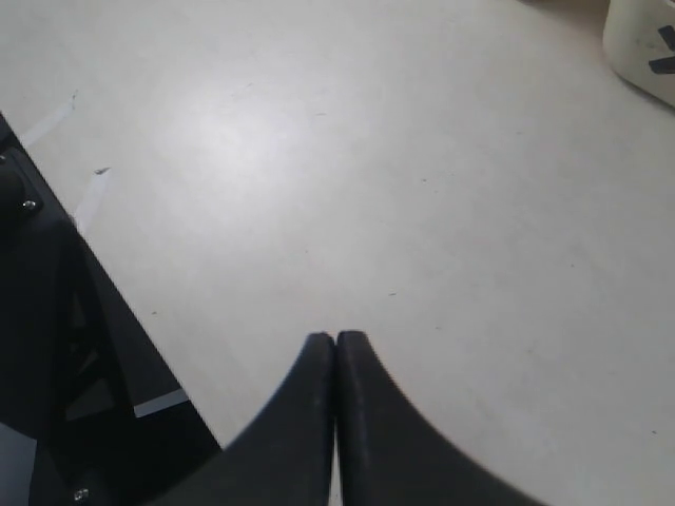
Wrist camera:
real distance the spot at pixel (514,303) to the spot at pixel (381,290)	0.093 metres.
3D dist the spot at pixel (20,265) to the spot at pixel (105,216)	0.083 metres.
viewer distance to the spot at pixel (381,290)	0.387 metres.
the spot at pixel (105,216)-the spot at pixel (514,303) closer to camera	The spot at pixel (514,303).
